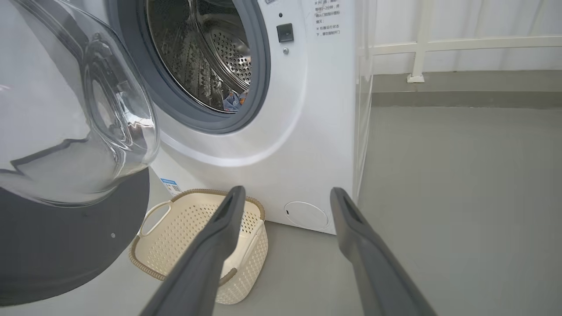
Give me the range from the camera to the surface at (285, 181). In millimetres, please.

435 mm

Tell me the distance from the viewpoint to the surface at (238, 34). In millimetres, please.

613 mm

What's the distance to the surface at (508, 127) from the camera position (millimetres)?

683 mm

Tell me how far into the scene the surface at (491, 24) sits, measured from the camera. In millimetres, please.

743 mm

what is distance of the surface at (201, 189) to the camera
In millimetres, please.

546 mm

